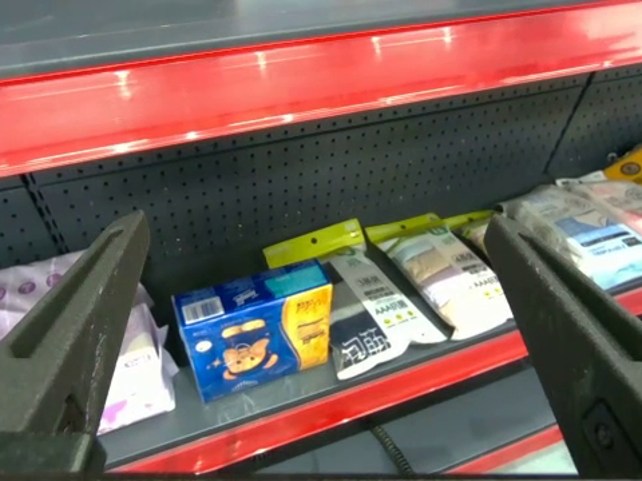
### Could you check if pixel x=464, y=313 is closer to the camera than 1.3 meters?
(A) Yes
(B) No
(A) Yes

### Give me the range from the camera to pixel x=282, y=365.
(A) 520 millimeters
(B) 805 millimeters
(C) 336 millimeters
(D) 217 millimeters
(A) 520 millimeters

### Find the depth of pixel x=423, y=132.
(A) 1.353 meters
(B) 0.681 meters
(B) 0.681 meters

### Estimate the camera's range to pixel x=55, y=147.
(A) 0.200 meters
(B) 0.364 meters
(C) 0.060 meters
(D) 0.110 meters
(A) 0.200 meters

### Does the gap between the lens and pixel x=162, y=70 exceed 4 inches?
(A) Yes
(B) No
(A) Yes

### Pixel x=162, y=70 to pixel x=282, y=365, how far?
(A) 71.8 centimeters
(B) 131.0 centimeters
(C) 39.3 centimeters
(C) 39.3 centimeters

